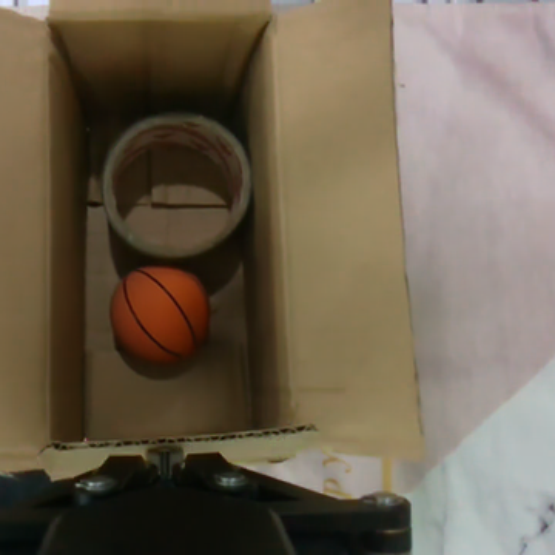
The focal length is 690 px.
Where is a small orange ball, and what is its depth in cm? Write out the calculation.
Location: (161, 302)
Edge pixels: (111, 315), (208, 315)
Size in pixels = 208 - 111 = 97 px
Actual size ~ 5.7 cm
Depth = focal length * actual size / size in pixels = 690 * 5.7 / 97 = 40.5 cm
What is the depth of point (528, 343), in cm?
45.6
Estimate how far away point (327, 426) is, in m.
0.294
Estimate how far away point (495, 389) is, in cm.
45.2
